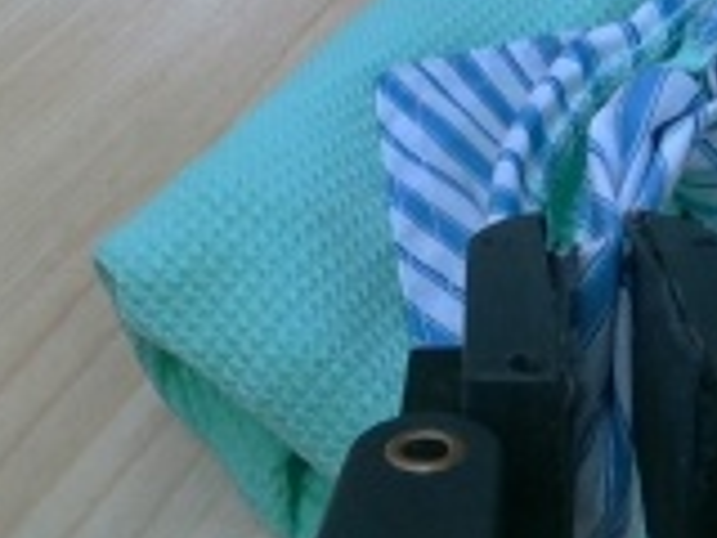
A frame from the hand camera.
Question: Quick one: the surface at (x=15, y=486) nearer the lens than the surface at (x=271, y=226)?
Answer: No

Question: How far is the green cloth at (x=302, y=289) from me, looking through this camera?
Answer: Around 5.7 inches.

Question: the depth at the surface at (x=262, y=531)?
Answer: Around 6.4 inches.

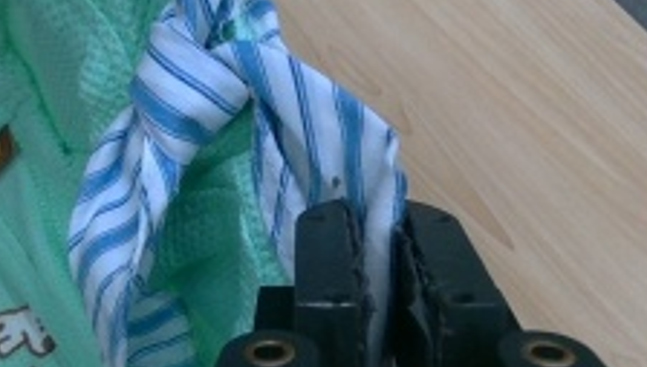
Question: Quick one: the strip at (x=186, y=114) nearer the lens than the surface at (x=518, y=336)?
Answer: No

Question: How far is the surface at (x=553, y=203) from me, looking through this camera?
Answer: Around 11.9 inches.

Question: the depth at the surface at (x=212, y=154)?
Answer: Around 4.0 inches.

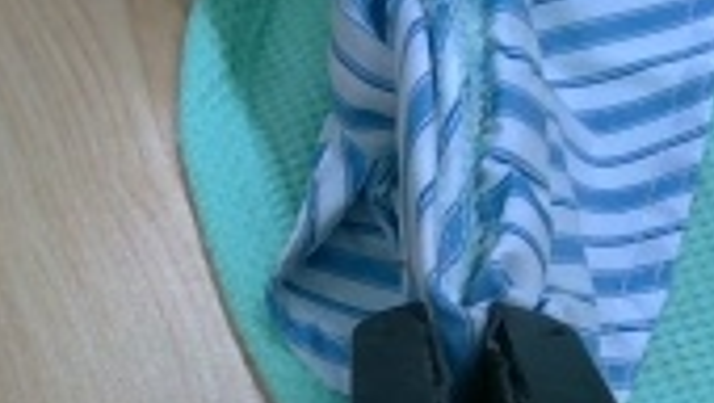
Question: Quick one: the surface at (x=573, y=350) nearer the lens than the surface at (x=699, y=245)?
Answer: Yes

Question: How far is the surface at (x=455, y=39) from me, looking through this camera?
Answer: Around 4.5 inches.

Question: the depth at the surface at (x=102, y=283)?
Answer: Around 5.8 inches.

